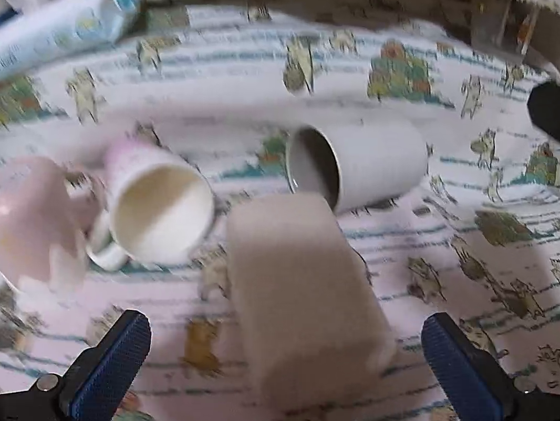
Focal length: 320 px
Please tell me the depth of the beige cup located at <301, 284> as seen from the camera.
about 0.149 m
Please check if the beige cup located at <301, 284>'s width goes beyond 0.15 m.
no
How far away from the viewer does the cat-print tablecloth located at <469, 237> sit?
about 0.267 m
Which one's further back, the cream mug or the pink cup located at <23, 221>?
the cream mug
